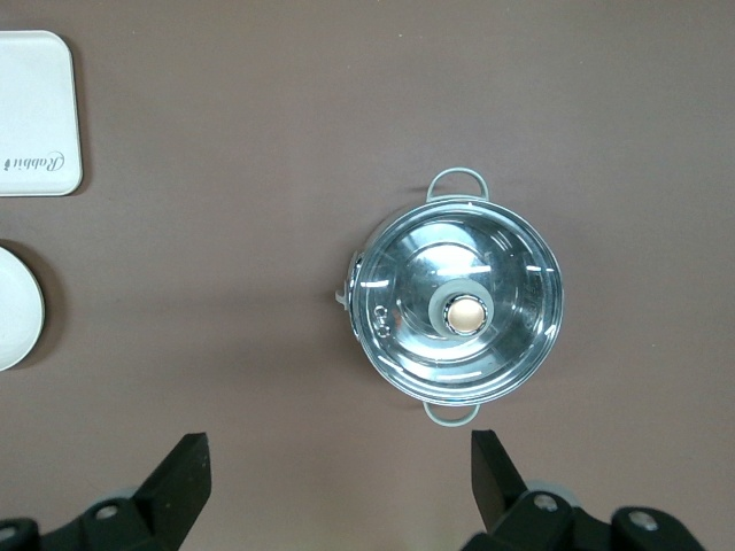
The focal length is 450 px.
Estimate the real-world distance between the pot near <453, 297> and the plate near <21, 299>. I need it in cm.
Looks like 62.6cm.
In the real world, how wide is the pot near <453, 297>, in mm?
That'd be about 250mm.
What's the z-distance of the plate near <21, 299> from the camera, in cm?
Its depth is about 64.6cm.
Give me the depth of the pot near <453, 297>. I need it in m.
About 0.466m.
